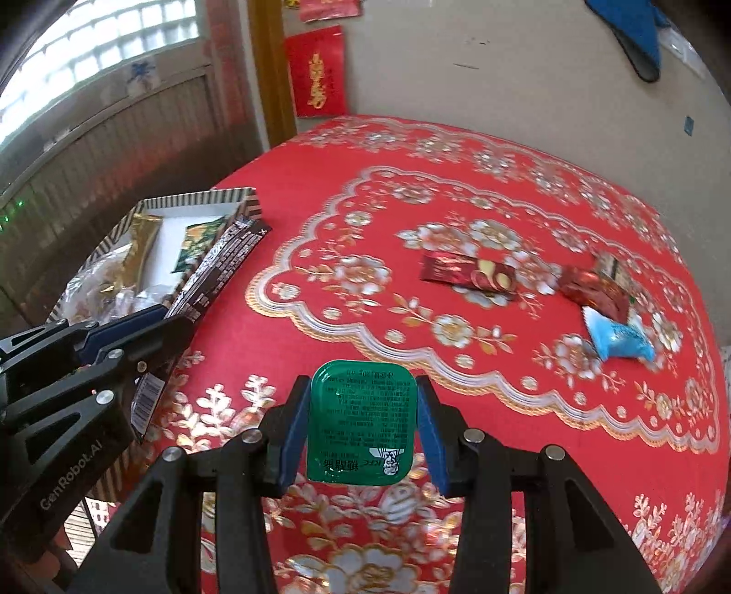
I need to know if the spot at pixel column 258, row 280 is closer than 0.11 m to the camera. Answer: No
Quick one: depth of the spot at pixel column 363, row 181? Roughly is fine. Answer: Looks like 0.34 m.
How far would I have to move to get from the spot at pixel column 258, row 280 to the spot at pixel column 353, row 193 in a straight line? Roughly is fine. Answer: About 0.16 m apart.
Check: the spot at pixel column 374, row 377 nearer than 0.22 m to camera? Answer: Yes
